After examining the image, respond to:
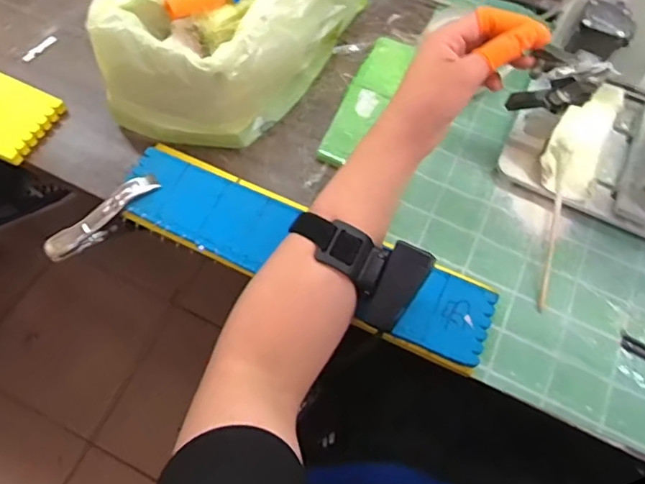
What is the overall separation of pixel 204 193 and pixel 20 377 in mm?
807

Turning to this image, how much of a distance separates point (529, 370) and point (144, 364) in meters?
0.869

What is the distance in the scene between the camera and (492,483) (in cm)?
54.6

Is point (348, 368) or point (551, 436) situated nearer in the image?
point (551, 436)

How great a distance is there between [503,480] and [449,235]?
240 millimetres

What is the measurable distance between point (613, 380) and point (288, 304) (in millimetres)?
288

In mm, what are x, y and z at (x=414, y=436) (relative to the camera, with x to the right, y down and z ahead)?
(92, 197, 571)

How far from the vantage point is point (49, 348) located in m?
1.101

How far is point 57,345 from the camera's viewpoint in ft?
3.636

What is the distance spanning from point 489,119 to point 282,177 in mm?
234

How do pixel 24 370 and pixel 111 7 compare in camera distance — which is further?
pixel 24 370

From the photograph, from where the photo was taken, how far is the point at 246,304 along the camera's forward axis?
39.4 cm

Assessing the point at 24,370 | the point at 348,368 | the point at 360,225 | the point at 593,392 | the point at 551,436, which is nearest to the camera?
the point at 360,225

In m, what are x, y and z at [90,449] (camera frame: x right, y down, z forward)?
(-0.445, 0.395, 1.044)

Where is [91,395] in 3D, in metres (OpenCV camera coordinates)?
(-0.465, 0.306, 1.085)

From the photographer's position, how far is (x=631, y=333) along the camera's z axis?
49.2 cm

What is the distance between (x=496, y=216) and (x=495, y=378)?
15.4cm

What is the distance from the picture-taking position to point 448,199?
53.5 cm

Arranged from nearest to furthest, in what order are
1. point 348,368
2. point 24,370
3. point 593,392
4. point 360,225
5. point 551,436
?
point 360,225 → point 593,392 → point 551,436 → point 348,368 → point 24,370

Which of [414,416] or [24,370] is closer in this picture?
[414,416]

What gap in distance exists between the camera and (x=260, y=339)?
0.383 meters

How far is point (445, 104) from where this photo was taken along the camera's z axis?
1.404ft

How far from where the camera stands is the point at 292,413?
1.266ft
